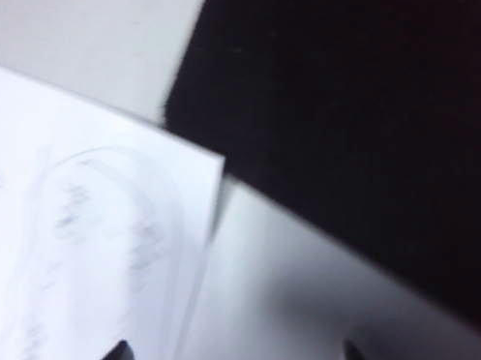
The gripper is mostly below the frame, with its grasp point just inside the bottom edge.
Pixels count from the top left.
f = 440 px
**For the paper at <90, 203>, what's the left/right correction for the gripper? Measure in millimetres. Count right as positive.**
-56

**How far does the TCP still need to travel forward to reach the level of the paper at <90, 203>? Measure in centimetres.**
6.0

